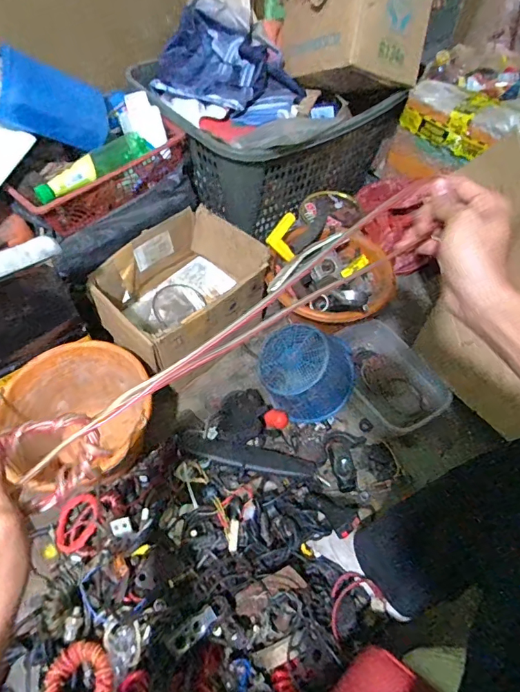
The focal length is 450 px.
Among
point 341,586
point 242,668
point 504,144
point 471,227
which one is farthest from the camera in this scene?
point 504,144

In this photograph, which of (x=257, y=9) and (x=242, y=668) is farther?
(x=257, y=9)

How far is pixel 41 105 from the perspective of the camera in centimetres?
73.3

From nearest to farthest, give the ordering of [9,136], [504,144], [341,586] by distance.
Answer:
[341,586] < [9,136] < [504,144]

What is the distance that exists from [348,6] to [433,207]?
67.2 cm

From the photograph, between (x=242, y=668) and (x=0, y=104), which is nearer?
(x=242, y=668)

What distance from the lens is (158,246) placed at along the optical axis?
90.9 cm

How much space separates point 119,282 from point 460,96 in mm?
806

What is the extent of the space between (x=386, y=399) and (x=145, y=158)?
0.669m

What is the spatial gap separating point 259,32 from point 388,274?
0.629m

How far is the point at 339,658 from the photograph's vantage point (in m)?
0.610

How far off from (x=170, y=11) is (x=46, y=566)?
43.79 inches

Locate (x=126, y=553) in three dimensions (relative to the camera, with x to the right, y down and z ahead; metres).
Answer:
(-0.196, 0.304, 0.652)

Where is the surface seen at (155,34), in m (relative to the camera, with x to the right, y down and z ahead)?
(-0.226, -0.678, 0.968)

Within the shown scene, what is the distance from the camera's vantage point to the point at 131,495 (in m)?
0.771

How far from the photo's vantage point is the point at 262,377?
826 millimetres

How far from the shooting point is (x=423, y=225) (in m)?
0.399

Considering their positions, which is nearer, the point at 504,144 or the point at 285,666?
the point at 285,666

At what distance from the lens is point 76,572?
0.659m

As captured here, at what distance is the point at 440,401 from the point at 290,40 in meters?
0.857

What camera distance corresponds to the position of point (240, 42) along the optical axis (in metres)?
0.979

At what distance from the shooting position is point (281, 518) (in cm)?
73.8

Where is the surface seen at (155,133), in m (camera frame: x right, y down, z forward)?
(-0.208, -0.426, 0.891)
